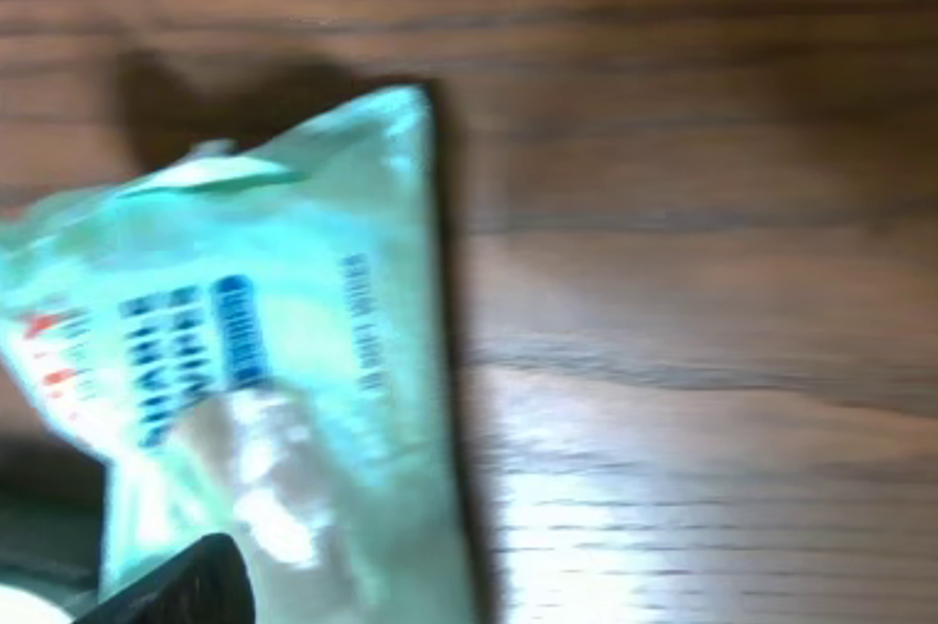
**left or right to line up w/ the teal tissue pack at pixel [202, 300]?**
left

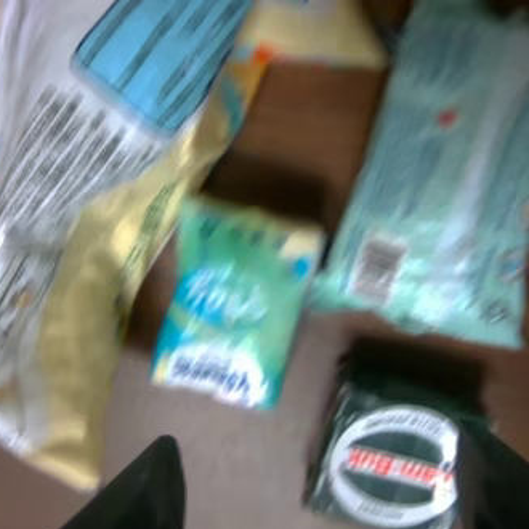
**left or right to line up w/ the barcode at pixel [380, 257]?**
right

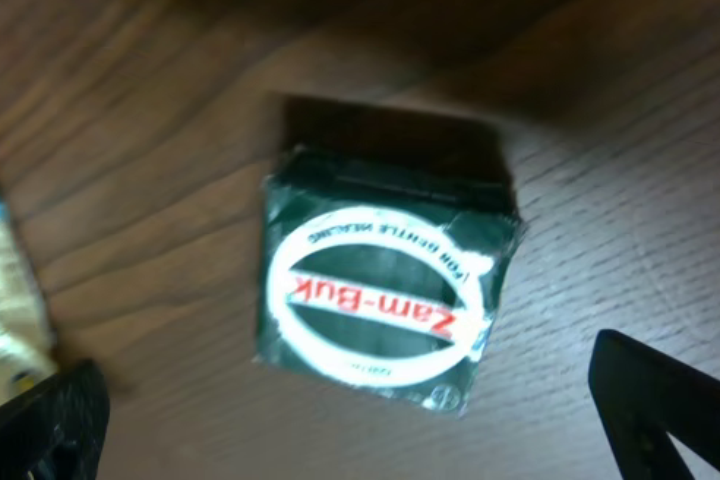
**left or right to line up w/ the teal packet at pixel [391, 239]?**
right

